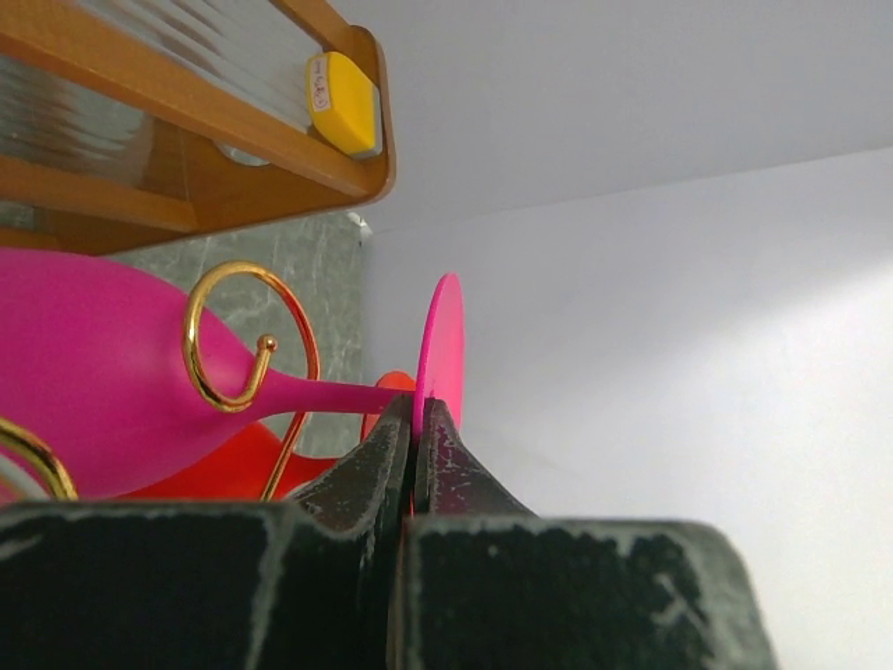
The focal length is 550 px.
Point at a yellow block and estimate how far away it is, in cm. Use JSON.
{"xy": [342, 97], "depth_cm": 28.6}
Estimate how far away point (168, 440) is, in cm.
17.3
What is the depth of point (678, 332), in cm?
84.0
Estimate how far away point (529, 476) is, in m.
0.88
